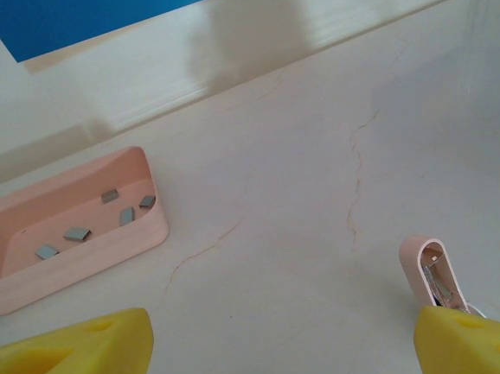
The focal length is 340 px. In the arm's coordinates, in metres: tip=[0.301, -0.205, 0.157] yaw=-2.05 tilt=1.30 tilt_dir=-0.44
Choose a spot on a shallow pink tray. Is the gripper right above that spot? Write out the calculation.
Shallow pink tray: at (39, 212)
Where the gripper would land: below the picture
Offset right in the picture ≈ -0.292 m
Offset up in the picture ≈ 0.224 m
Picture right, in the arm's axes = (cos(yaw), sin(yaw)) = (cos(-2.05), sin(-2.05)) = (-0.461, -0.887)
Picture up, in the arm's axes = (-sin(yaw), cos(yaw)) = (0.887, -0.461)
Move = offset right · picture right + offset up · picture up = -0.292 · (-0.461, -0.887) + 0.224 · (0.887, -0.461) = (0.333, 0.156) m
Target = tip + move = (0.301, -0.205) + (0.333, 0.156) = (0.634, -0.049) m
Length of the move = √(0.333² + 0.156²) = 0.368 m
Lined up (within 0.02 m)? 0.368 ≥ 0.02, so no
